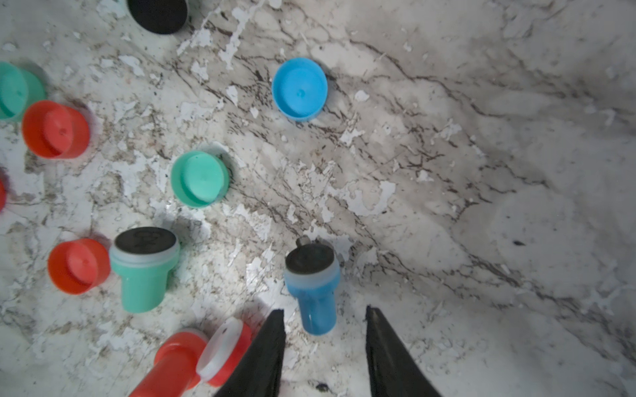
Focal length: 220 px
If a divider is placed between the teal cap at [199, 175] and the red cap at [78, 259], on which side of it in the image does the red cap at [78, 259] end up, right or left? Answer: Left.
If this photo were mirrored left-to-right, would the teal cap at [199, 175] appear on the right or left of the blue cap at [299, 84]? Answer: Right.
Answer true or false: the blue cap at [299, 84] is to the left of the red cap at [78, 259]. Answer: False.
